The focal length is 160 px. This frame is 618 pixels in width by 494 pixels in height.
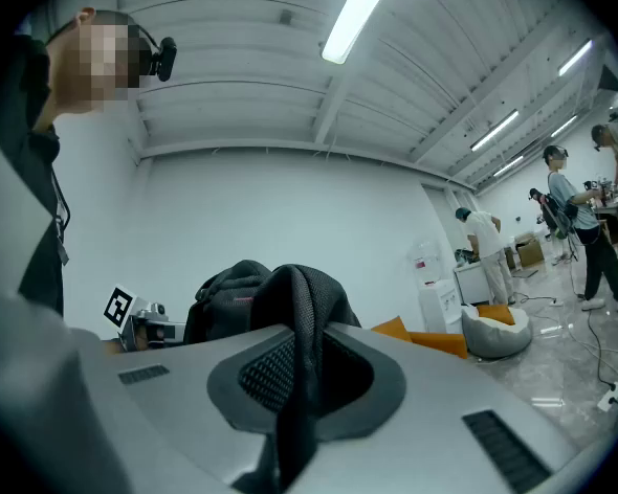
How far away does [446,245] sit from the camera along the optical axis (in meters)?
2.111

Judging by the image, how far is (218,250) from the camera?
1147 millimetres

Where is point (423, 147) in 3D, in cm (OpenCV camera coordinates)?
(189.9, -166.3, 200.9)

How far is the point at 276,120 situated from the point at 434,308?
254.4 cm

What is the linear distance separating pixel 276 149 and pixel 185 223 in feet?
4.222

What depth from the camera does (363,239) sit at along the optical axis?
159.6 centimetres

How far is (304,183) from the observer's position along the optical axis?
1.616m

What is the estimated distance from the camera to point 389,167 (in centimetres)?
228.7

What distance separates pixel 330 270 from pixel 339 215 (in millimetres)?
607

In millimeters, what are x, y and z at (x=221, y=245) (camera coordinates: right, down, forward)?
(-694, -11, 1167)

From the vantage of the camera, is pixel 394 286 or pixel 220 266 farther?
pixel 394 286

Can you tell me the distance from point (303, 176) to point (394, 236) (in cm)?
127.0

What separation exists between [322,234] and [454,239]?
3110mm

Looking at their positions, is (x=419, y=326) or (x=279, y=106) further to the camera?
(x=419, y=326)

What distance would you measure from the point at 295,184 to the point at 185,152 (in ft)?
4.301

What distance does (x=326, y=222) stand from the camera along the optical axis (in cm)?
152.7

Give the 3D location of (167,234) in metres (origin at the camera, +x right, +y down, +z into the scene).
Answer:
(-1.166, -0.096, 1.049)

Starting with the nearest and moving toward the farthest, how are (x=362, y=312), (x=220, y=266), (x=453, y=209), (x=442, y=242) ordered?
(x=220, y=266), (x=362, y=312), (x=442, y=242), (x=453, y=209)

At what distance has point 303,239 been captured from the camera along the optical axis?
54.86 inches

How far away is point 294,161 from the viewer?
5.558 ft

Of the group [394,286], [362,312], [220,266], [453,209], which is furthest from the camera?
[453,209]

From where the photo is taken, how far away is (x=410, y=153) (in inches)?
89.40

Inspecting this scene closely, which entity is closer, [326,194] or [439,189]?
[326,194]
